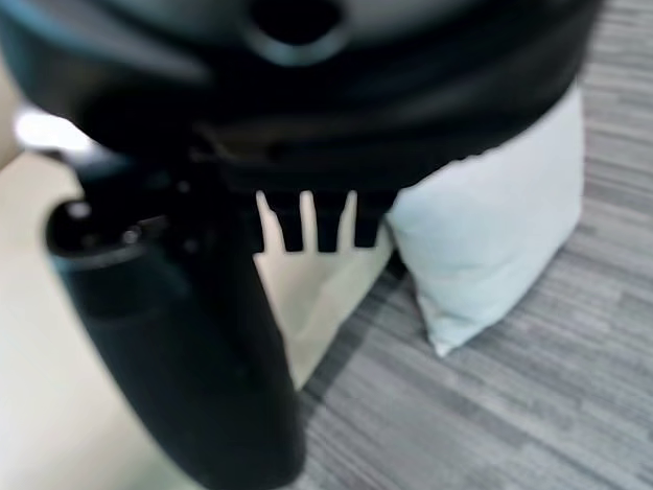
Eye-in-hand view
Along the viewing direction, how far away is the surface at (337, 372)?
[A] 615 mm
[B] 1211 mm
A

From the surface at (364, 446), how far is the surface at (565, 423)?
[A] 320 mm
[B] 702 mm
A

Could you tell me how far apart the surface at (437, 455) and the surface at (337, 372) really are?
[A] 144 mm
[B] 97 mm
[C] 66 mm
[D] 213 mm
D

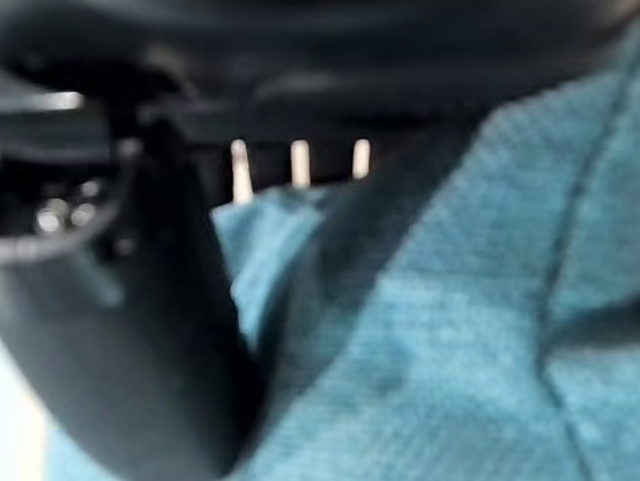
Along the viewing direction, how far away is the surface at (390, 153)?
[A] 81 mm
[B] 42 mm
A

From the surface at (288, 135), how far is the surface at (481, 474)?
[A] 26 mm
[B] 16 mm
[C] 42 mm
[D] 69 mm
D

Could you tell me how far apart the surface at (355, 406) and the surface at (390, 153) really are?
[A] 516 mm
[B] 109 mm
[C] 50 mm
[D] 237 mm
C

